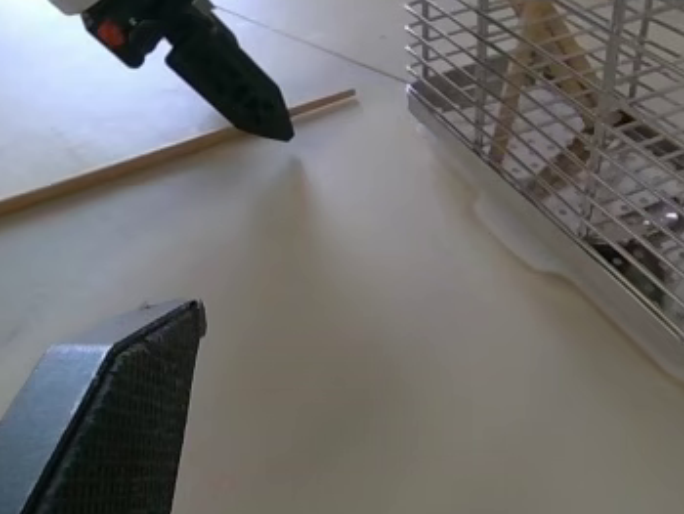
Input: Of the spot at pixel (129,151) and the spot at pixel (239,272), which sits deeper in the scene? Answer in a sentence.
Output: For the spot at pixel (129,151) versus the spot at pixel (239,272), the deeper object is the spot at pixel (129,151).
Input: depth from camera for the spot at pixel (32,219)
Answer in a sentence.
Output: The camera sees the spot at pixel (32,219) at a depth of 36.8cm.
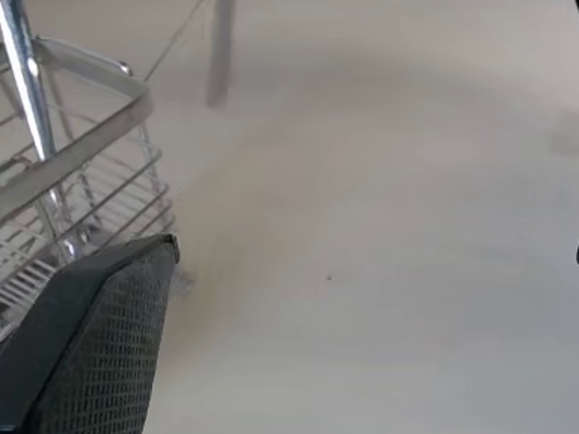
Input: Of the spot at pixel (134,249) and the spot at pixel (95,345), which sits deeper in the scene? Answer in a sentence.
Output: For the spot at pixel (134,249) versus the spot at pixel (95,345), the deeper object is the spot at pixel (134,249).
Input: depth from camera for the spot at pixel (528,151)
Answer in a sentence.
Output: The camera sees the spot at pixel (528,151) at a depth of 42.4cm.
